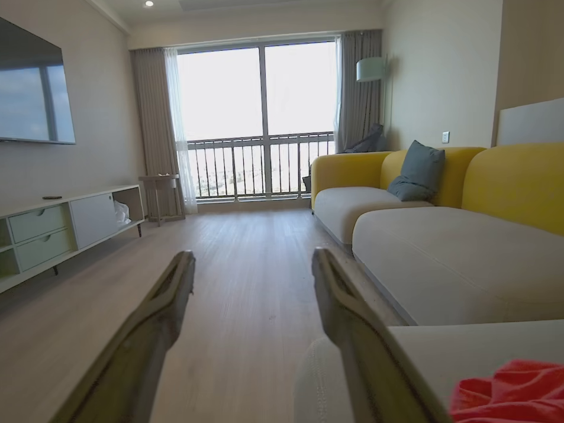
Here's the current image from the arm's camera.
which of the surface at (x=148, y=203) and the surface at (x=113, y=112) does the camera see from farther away The surface at (x=148, y=203) is deeper.
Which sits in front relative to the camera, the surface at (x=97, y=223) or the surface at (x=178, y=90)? The surface at (x=97, y=223) is closer.
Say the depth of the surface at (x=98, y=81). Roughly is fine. That's 8 ft.
